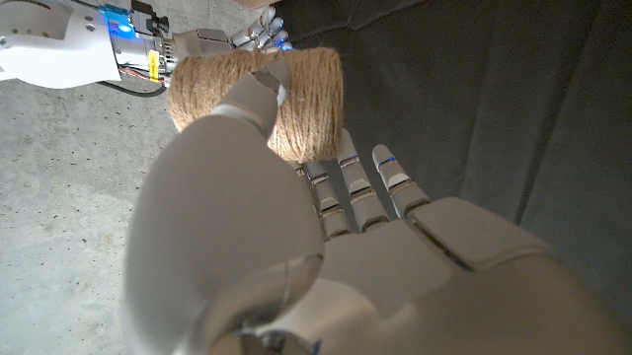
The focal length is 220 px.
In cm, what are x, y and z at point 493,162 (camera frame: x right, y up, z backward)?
(29.7, 3.2, -35.9)

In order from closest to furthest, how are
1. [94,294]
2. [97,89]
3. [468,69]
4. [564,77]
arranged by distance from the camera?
[564,77] < [468,69] < [97,89] < [94,294]

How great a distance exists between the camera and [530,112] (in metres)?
0.321

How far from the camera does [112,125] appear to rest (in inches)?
24.60

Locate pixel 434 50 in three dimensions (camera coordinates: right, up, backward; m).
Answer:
(0.229, 0.226, -0.406)

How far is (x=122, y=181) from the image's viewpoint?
67.7 centimetres

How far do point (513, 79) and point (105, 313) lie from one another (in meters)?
1.206

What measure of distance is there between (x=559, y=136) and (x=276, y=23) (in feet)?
1.402

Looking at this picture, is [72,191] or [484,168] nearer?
[484,168]

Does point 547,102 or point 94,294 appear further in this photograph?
point 94,294

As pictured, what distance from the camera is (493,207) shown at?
365 millimetres

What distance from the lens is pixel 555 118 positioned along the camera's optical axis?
303mm

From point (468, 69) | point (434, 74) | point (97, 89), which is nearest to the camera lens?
point (468, 69)

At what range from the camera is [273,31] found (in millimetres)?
334

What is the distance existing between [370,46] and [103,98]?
715mm

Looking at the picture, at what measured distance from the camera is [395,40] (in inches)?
18.24

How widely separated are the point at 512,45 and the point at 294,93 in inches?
15.74

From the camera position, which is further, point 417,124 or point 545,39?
point 417,124

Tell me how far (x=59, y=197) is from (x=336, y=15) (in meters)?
0.862

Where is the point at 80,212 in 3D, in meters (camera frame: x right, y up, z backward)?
(-0.657, -0.076, -0.625)

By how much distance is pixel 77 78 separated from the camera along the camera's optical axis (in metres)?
0.278

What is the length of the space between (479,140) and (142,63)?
20.36 inches

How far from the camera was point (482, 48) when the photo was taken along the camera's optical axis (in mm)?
355
